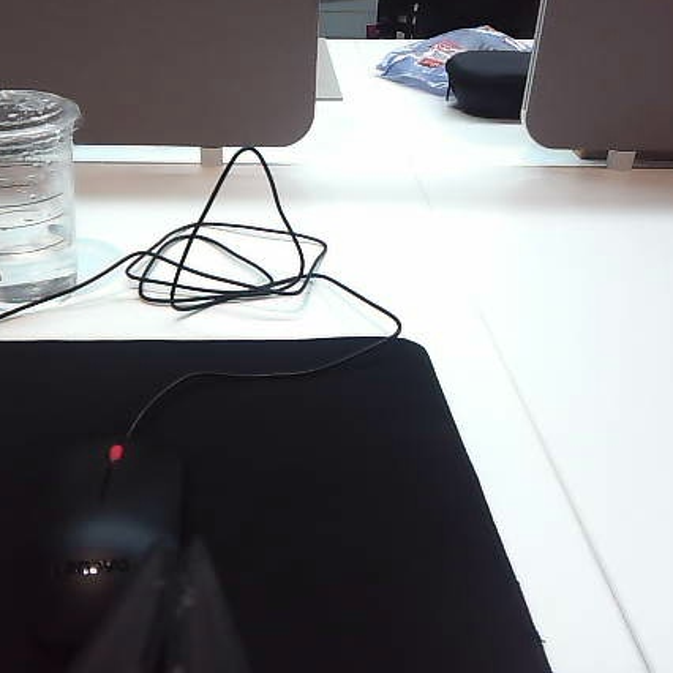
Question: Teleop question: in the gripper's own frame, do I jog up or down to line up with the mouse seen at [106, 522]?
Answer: Down

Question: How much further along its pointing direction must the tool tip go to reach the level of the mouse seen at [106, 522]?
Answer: 11.9 cm

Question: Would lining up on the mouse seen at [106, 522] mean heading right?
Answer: No

